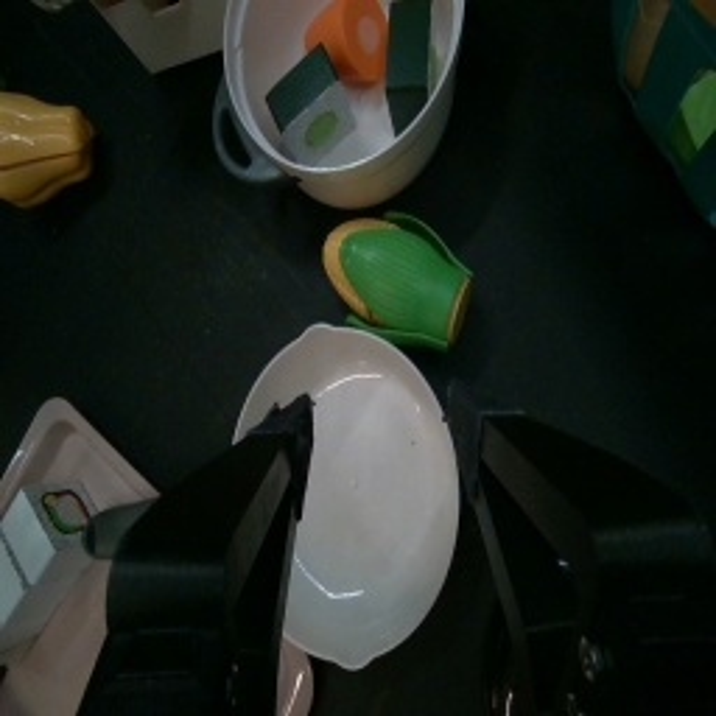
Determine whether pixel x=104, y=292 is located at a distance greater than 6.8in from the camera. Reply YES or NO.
YES
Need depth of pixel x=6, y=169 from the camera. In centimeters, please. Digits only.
29
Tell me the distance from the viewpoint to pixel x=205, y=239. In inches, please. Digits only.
11
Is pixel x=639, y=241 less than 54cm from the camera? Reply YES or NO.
YES
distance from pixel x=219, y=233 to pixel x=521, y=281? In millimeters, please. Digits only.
190
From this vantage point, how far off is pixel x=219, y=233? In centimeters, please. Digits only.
29
